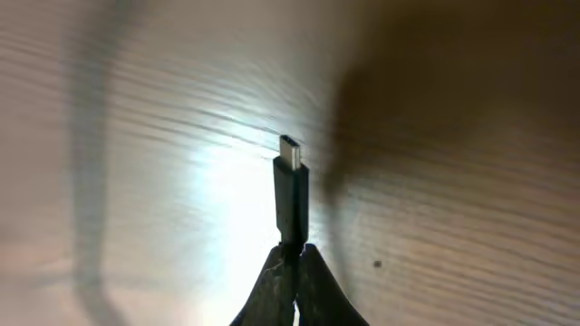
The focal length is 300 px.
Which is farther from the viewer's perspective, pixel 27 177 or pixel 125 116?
pixel 27 177

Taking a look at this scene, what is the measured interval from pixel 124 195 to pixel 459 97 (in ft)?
0.44

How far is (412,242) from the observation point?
113 mm

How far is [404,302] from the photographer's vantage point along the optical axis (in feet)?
0.41

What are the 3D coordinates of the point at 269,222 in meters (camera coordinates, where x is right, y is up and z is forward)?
(-0.007, -0.025, 0.120)

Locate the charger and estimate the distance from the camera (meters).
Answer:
(290,196), 0.083 meters

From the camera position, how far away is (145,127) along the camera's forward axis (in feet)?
0.37

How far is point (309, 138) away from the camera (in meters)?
0.10

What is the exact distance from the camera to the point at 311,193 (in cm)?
11.2

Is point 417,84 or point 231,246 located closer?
point 417,84

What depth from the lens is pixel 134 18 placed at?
0.319ft

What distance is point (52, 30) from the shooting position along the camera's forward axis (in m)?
0.10

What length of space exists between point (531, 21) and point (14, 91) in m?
0.18

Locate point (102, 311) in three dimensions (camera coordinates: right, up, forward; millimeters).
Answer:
(-103, -84, 162)

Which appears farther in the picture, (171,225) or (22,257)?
(22,257)

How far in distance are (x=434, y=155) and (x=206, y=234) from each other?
0.316 feet

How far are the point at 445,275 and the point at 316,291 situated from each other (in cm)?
7.6

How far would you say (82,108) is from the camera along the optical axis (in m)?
0.11
